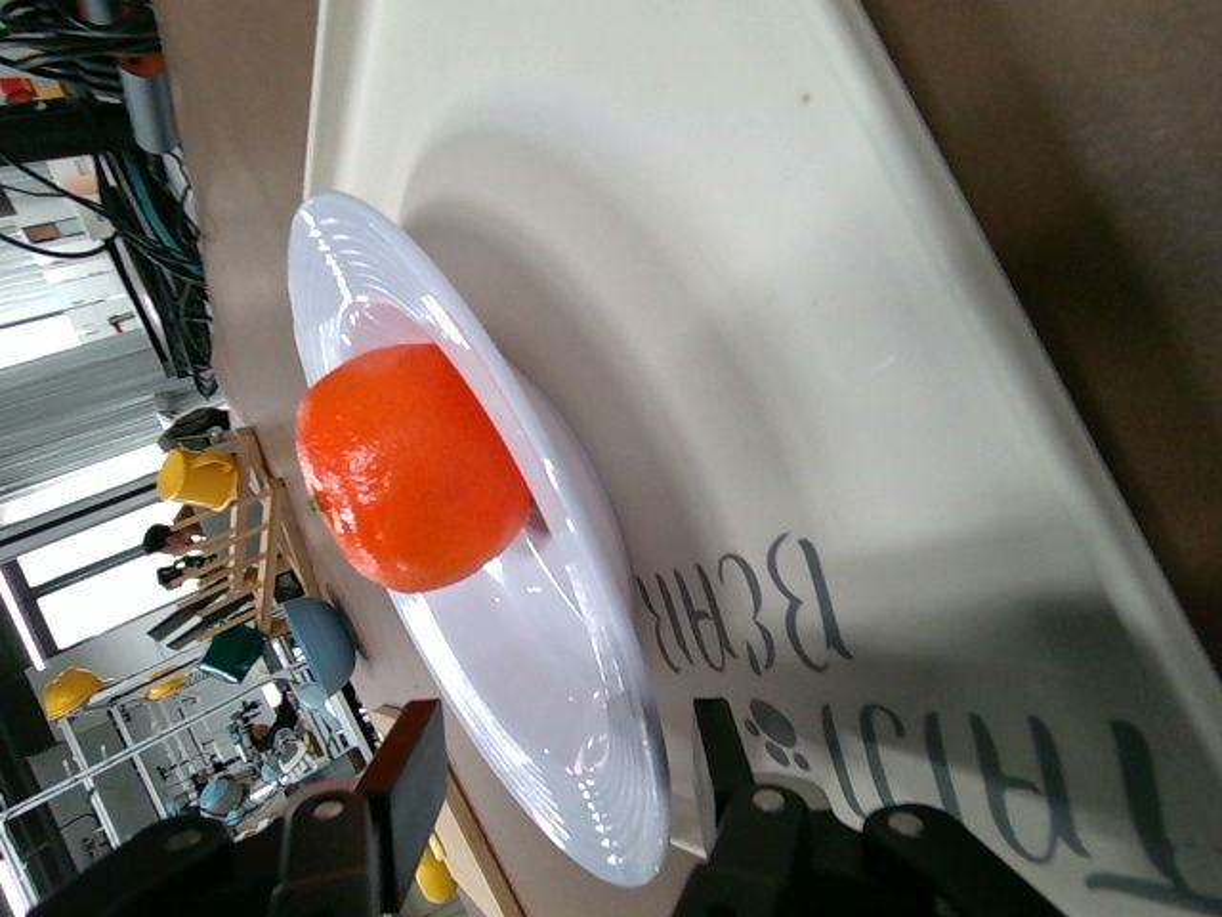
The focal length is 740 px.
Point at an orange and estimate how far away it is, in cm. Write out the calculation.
Location: (413, 478)
Edges: (344, 363), (468, 574)
Span in the image = sqrt((468 - 344)**2 + (574 - 363)**2) = 245 px
True span ~ 6.9 cm
Distance = focal length * true span / span in the image = 740 * 6.9 / 245 = 20.8 cm
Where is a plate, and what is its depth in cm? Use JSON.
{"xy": [527, 644], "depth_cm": 27.6}
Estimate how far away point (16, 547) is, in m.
1.091
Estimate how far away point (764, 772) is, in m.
0.191
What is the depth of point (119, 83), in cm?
55.8
